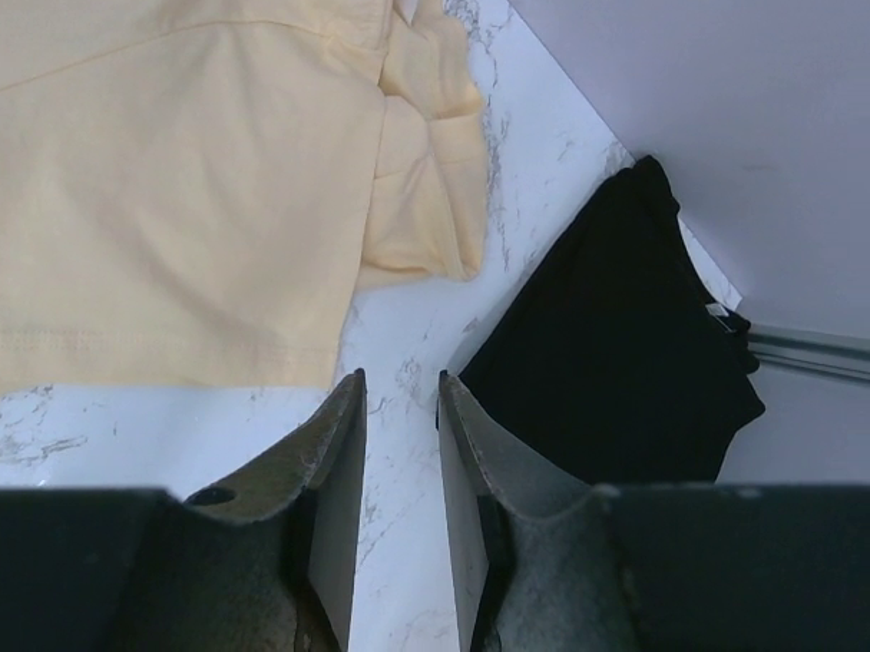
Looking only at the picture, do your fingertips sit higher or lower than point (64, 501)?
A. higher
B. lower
A
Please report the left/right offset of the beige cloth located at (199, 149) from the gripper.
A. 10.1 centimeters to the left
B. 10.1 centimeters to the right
A
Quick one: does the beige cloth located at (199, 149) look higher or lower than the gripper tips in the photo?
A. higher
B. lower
A
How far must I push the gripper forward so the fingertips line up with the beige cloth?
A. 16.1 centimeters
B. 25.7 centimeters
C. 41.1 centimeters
A
